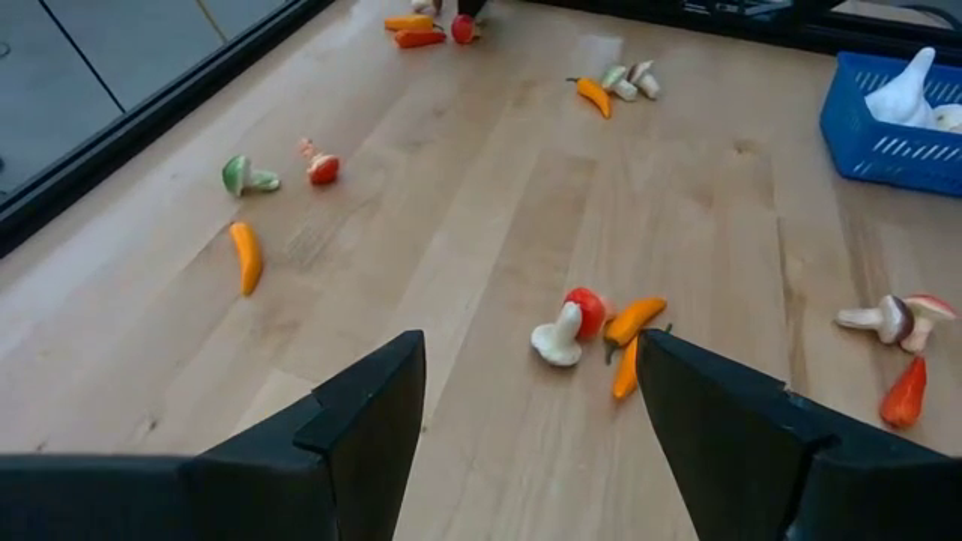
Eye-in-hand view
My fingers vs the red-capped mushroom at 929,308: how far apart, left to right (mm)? Right by 252 millimeters.
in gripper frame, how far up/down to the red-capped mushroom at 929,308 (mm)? Down by 60 millimeters.
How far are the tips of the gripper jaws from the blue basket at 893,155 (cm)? Approx. 41.3 centimeters.
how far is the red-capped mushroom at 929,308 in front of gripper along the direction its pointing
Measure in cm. Approx. 16.6 centimeters.
